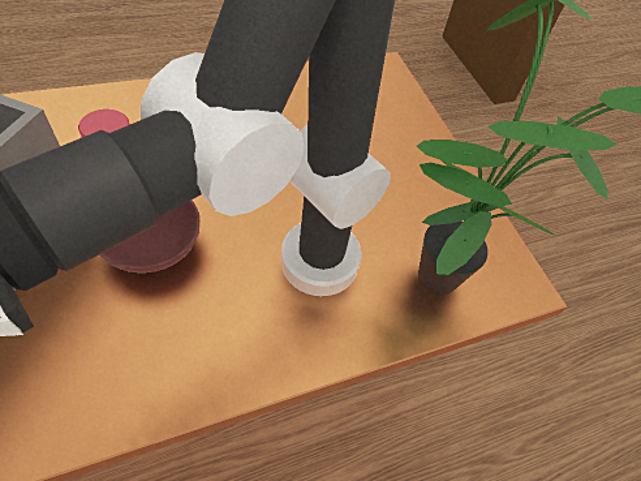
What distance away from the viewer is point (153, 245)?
0.659 m

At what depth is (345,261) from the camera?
0.635m

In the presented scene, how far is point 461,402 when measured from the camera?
1.225 meters

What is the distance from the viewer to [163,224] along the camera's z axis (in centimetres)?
67.8

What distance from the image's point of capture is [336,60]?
0.365 meters

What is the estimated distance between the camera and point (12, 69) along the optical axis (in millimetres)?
1761

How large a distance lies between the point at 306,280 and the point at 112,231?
0.336 meters

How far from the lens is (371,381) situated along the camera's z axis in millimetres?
1237

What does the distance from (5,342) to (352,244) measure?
0.420 meters

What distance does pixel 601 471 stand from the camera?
1.157m

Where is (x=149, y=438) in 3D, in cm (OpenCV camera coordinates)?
(-18.0, 20.9, 52.8)

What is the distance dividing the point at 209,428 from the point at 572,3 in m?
0.569

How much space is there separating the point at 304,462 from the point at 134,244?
70.9 centimetres

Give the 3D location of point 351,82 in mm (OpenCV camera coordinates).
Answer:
(24, -124, 380)

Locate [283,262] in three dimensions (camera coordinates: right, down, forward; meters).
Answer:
(-0.048, 0.028, 0.635)

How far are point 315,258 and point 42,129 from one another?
13.40 inches

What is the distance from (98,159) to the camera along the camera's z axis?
0.294 metres
